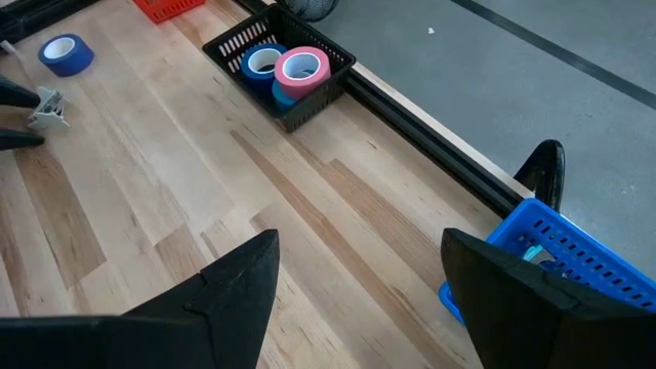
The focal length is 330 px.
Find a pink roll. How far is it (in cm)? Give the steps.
Location: (303, 60)
Endpoints: (280, 84), (325, 54)
Span in the image = √((325 − 280)² + (84 − 54)²) = 54 px
Physical span ≈ 6.1 cm
Depth = focal length × physical span ÷ span in the image = 330 × 6.1 ÷ 54 = 37.3 cm
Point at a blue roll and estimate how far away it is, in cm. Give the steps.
Location: (65, 52)
Endpoints: (50, 39), (81, 71)
Span in the image = √((81 − 50)² + (71 − 39)²) = 45 px
Physical span ≈ 6.3 cm
Depth = focal length × physical span ÷ span in the image = 330 × 6.3 ÷ 45 = 46.2 cm
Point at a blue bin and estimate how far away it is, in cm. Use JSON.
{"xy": [534, 226], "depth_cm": 26.9}
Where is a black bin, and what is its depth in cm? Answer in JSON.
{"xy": [274, 26], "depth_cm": 42.9}
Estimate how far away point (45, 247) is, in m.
0.35
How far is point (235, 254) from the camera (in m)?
0.09
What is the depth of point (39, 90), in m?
0.45
